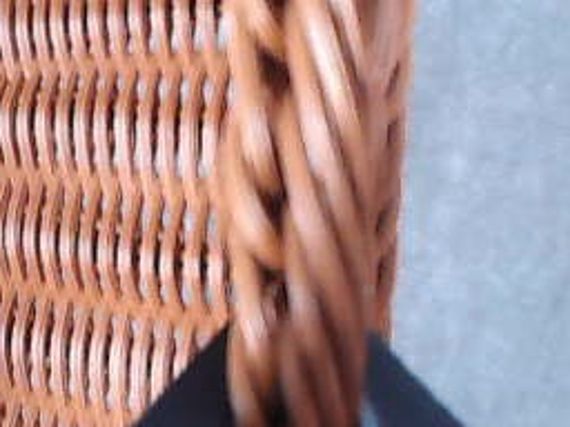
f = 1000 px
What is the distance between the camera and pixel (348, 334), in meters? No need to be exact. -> 0.10 meters
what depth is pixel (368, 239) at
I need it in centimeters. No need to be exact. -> 10 centimeters
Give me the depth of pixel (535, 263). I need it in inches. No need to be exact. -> 13 inches
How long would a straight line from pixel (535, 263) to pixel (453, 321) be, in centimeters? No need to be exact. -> 3 centimeters
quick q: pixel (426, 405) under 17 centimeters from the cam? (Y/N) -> Y
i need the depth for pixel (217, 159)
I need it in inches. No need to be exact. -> 7 inches
